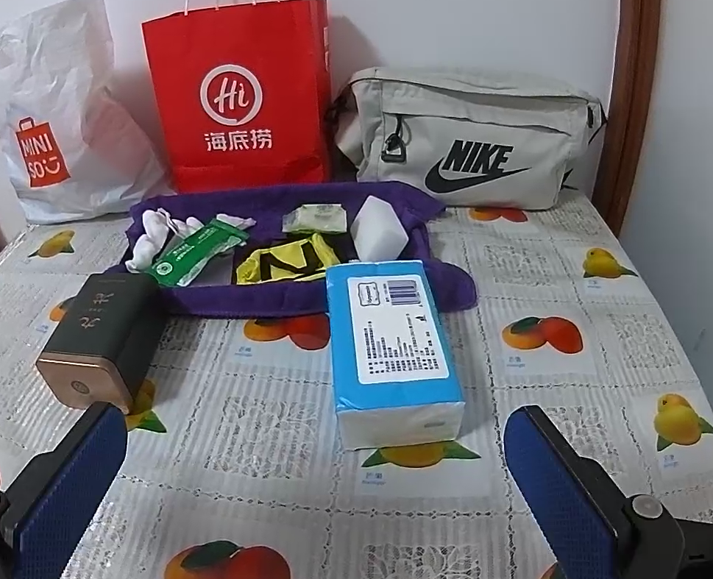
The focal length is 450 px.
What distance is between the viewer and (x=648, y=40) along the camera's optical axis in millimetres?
522

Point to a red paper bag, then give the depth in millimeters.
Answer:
[241, 94], 530 millimeters

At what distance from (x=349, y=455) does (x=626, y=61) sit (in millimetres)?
701

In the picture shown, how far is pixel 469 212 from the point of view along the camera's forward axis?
1.954 ft

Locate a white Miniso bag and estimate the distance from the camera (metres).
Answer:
[61, 123], 0.464 metres

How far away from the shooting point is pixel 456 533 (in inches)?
10.62

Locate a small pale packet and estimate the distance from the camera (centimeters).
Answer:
(316,219), 46.8 centimeters

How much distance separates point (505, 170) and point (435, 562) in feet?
1.555

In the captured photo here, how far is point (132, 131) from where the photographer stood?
0.554 m

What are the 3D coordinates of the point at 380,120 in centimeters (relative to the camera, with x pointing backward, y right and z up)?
(-56.9, 3.4, 22.2)

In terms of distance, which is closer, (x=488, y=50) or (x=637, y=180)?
(x=488, y=50)

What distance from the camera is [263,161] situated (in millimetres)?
589

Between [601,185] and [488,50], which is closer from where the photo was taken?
[488,50]

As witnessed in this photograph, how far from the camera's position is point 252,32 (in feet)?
1.575

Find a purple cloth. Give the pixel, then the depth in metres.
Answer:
(444, 285), 0.438 metres

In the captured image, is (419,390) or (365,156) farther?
(365,156)

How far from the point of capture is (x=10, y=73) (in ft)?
1.361

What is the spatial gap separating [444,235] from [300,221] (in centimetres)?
18.9

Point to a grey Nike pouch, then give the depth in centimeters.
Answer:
(469, 138), 54.5 centimeters

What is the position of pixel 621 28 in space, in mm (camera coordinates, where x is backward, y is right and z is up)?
(-552, 442, 413)

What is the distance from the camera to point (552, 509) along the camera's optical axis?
0.086 m

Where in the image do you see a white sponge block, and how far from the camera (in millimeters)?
[381, 226], 450 millimeters

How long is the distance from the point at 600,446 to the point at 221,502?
29.3 centimetres
